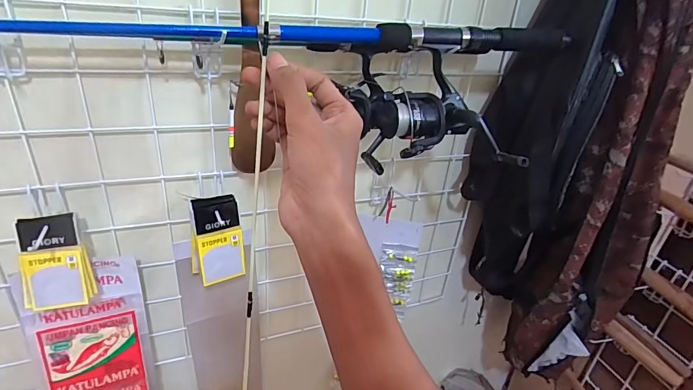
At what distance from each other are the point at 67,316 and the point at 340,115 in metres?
0.41

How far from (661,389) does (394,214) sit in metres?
0.52

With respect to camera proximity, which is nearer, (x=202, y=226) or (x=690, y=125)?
(x=202, y=226)

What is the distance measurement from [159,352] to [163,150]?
1.016 feet

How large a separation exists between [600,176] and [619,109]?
0.09 meters

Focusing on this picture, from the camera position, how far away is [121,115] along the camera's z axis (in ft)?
1.36

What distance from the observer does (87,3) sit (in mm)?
361

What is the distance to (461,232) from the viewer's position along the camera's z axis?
68.4cm

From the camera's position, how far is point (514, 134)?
1.696 ft

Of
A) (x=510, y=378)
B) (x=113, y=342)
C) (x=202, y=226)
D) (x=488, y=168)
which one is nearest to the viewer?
(x=202, y=226)

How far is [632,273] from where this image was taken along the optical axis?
0.56 m

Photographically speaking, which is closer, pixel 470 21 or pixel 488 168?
pixel 470 21

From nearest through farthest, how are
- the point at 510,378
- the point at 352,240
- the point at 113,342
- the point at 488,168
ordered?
the point at 352,240 → the point at 113,342 → the point at 488,168 → the point at 510,378

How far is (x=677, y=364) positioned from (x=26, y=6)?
3.021ft

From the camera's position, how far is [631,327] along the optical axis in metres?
0.65

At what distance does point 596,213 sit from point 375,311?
0.41 metres

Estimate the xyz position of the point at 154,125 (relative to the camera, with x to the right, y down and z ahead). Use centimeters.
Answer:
(-20.8, -7.5, 42.8)

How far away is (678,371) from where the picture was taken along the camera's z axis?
596 millimetres

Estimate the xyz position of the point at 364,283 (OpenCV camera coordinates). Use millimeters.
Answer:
(12, 60, 267)

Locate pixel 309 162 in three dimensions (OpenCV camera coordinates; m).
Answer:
(-0.024, -0.022, 0.264)

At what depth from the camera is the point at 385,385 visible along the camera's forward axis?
271mm

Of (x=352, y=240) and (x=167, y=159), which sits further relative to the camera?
(x=167, y=159)

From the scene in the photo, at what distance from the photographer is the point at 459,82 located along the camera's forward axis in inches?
21.53
